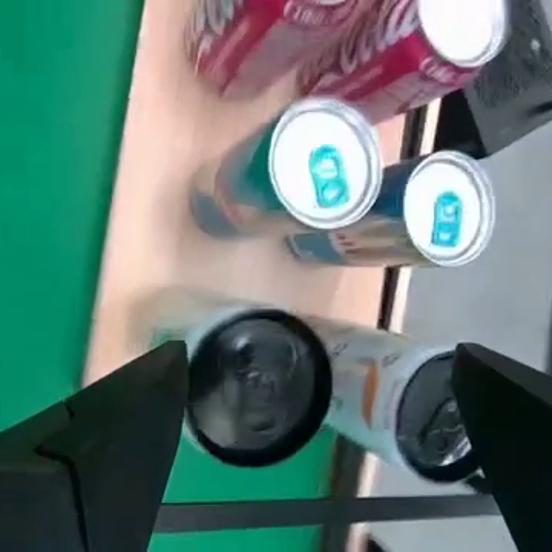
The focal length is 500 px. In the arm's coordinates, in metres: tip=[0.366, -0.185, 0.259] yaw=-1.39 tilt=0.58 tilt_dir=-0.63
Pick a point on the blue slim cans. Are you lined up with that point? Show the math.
Blue slim cans: at (321, 163)
Where the gripper would land: (143, 316)
Offset right in the image ~ 0.047 m
Offset up in the image ~ 0.069 m
Image right, in the arm's axes = (cos(yaw), sin(yaw)) = (cos(-1.39), sin(-1.39)) = (0.180, -0.984)
Image up, in the arm's axes = (-sin(yaw), cos(yaw)) = (0.984, 0.180)
Move = offset right * image right + offset up * image up = 0.047 * (0.180, -0.984) + 0.069 * (0.984, 0.180) = (0.076, -0.034) m
New position = tip + move = (0.366, -0.185) + (0.076, -0.034) = (0.442, -0.219) m
Distance to move = sqrt(0.076**2 + (-0.034)**2) = 0.083 m
Lined up (within 0.02 m)? 0.083 >= 0.02, so no
